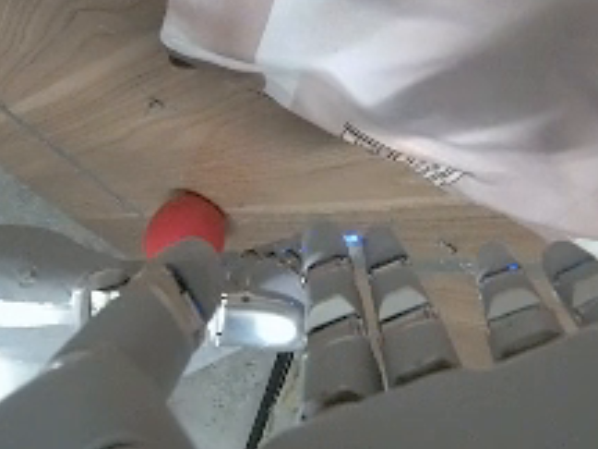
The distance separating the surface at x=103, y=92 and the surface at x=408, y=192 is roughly 272 millimetres.
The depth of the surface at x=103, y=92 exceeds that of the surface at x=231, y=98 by 89 millimetres.
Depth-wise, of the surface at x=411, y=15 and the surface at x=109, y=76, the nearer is the surface at x=411, y=15.
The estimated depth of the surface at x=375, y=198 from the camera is 458 millimetres.
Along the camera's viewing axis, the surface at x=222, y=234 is 613 millimetres out.
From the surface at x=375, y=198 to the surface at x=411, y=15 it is 227 millimetres.
